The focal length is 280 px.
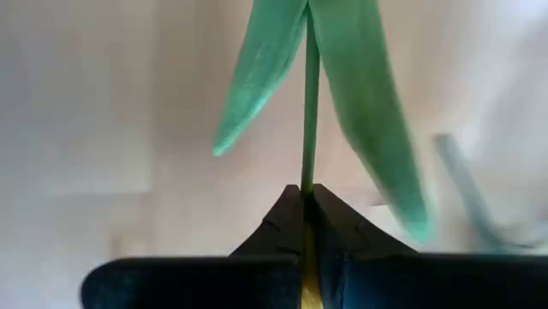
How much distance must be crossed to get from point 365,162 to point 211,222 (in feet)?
0.345

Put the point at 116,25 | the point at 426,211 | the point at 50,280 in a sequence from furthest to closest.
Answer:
the point at 426,211 > the point at 50,280 > the point at 116,25

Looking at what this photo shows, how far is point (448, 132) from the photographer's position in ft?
0.683

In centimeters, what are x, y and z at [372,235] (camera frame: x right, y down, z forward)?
(2.4, 2.0, 6.7)

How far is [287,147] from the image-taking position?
158 millimetres

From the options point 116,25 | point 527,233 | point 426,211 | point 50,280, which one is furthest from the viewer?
point 527,233

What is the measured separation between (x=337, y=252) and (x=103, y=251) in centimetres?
12.4

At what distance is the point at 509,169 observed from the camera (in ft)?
0.842

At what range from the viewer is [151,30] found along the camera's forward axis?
0.115m

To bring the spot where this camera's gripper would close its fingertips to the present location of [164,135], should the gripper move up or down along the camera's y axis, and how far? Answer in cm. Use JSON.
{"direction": "up", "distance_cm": 2.7}

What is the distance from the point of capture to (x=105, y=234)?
5.30 inches

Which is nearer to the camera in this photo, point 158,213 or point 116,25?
point 116,25

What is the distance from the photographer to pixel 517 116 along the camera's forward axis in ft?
0.766

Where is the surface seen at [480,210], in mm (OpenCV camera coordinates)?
(196, 55, 261)

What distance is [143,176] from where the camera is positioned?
13.3 centimetres

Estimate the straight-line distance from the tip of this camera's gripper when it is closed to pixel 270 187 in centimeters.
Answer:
5.4

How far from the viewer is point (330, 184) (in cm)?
18.0

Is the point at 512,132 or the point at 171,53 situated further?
the point at 512,132

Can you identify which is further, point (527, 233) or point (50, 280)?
point (527, 233)

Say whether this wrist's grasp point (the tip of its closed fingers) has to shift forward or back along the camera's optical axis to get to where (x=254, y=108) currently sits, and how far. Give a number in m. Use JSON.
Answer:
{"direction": "forward", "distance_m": 0.033}

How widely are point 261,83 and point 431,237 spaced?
0.211 meters

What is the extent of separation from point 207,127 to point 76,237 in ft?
0.262

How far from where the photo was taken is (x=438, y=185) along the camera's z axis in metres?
0.224

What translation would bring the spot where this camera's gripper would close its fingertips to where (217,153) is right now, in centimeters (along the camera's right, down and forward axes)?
(-3.9, -1.8, 3.4)

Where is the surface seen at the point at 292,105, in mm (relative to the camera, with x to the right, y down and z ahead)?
(11, -26, 151)

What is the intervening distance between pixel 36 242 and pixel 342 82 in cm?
16.9

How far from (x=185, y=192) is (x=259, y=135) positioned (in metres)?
0.048
